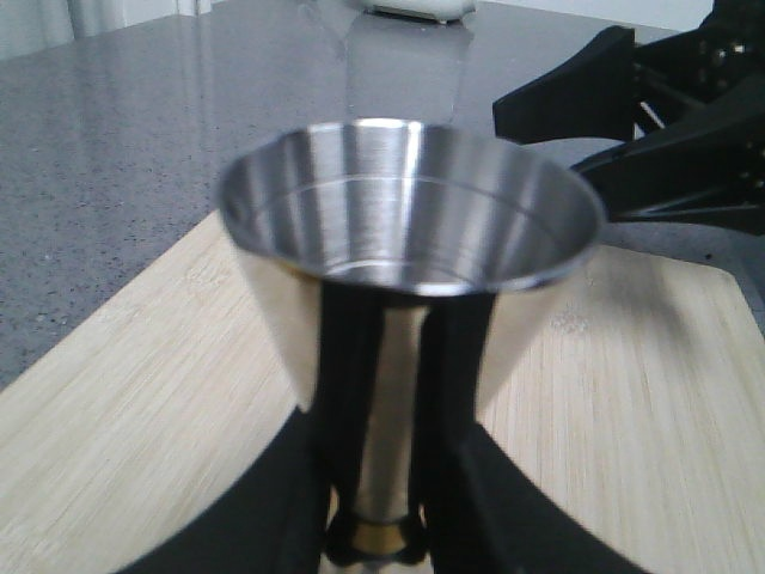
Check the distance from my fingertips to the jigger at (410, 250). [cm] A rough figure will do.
about 4 cm

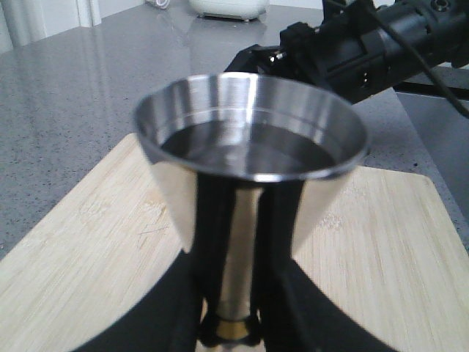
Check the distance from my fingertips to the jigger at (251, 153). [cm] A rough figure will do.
about 4 cm

